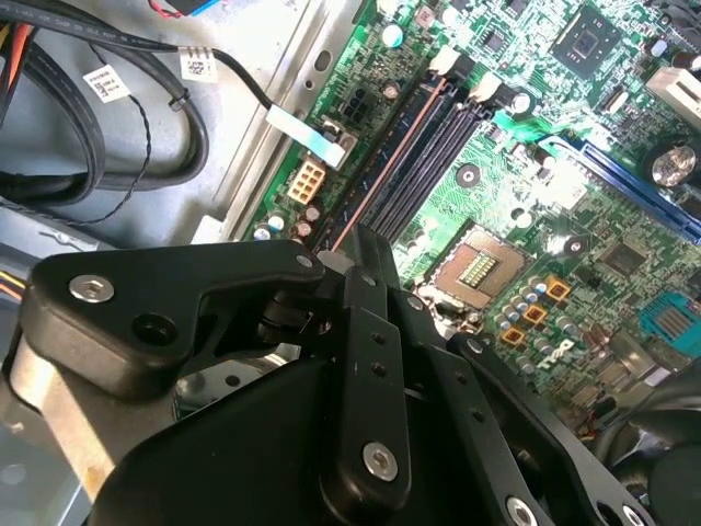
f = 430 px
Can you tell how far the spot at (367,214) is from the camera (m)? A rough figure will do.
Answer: Maybe 0.21 m.
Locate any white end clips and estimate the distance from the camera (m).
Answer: (444,63), 0.17 m
